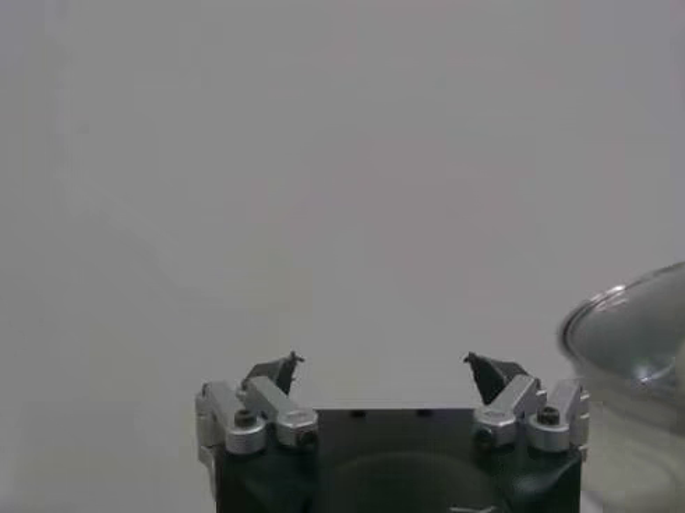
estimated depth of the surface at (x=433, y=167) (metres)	0.513
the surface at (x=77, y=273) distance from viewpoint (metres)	0.512
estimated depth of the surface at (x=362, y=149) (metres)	0.511
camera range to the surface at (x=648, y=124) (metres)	0.508
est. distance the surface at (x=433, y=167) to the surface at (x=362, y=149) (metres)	0.082
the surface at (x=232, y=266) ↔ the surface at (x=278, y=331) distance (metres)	0.088
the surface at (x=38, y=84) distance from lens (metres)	0.499
